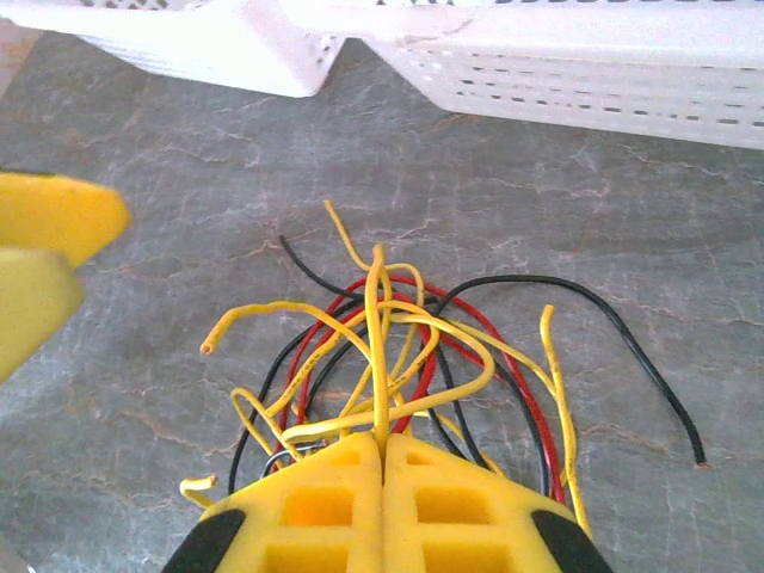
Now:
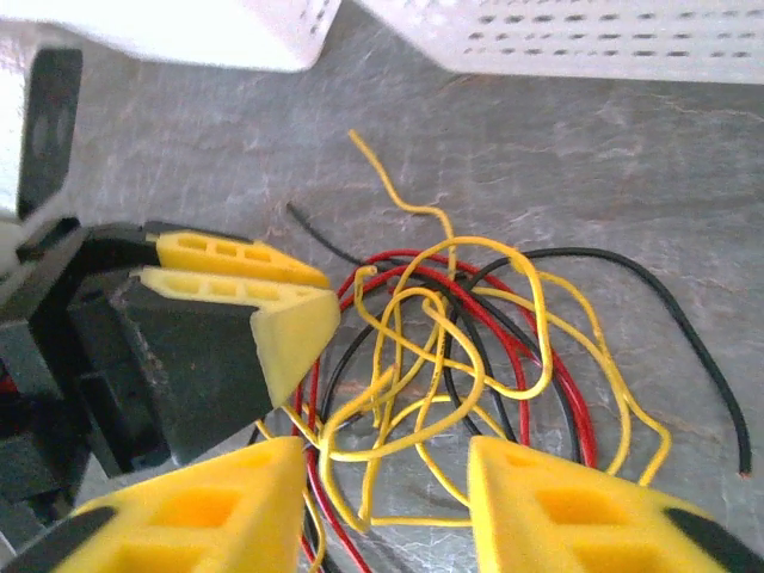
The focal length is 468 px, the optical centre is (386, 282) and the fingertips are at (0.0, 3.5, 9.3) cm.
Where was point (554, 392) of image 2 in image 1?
[520, 407]
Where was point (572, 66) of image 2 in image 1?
[551, 114]
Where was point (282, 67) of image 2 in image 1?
[286, 93]
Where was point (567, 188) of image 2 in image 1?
[543, 221]
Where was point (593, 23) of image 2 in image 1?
[569, 81]
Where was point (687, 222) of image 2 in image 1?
[645, 258]
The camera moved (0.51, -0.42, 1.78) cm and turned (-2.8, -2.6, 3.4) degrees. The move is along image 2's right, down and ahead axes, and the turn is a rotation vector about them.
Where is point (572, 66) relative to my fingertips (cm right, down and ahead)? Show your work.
Match in image 1: (551, 114)
Lens distortion: small
Without the rotation = (551, 114) rotated by (2.8, 2.6, -3.4) degrees = (567, 74)
Disparity in y = 74 - 66 = 8 px, too small to triangulate
Estimated depth ≈ 20.8 cm
Right of the camera = (x - centre x) · depth / focal length = (572 - 386) · 20.8 / 468 = 8.3 cm
Down from the camera = (y - centre y) · depth / focal length = (66 - 282) · 20.8 / 468 = -9.6 cm
Offset = (right, down, depth) - fingertips = (8.3, -9.6, 20.8) - (0.0, 3.5, 9.3) = (8.3, -13.1, 11.5) cm
Between the fingers? no
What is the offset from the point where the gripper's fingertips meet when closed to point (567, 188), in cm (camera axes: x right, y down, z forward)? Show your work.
Match in image 1: (543, 221)
Lens distortion: small
Without the rotation = (543, 221) rotated by (2.8, 2.6, -3.4) degrees = (564, 186)
Disparity in x = 564 - 567 = -3 px, too small to triangulate
Estimated depth ≈ 20.7 cm
Right of the camera = (x - centre x) · depth / focal length = (567 - 386) · 20.7 / 468 = 8.0 cm
Down from the camera = (y - centre y) · depth / focal length = (188 - 282) · 20.7 / 468 = -4.2 cm
Offset = (right, down, depth) - fingertips = (8.0, -4.2, 20.7) - (0.0, 3.5, 9.3) = (8.0, -7.7, 11.4) cm
Between the fingers? no
